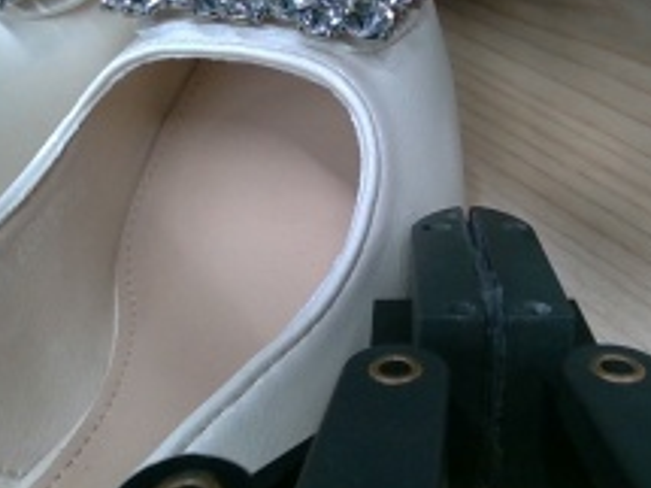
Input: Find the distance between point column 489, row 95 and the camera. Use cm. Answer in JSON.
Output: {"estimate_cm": 14.2}
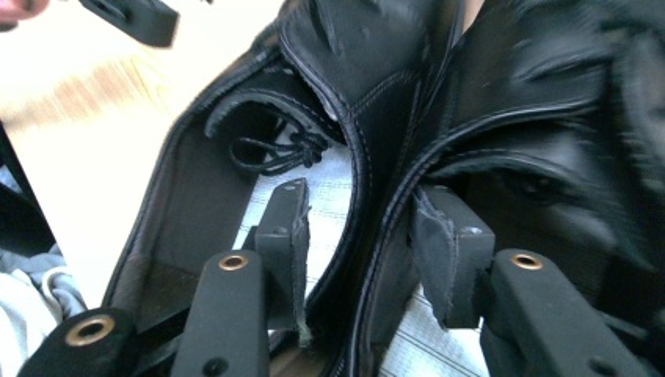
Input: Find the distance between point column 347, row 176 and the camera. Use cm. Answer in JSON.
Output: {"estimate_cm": 19.8}
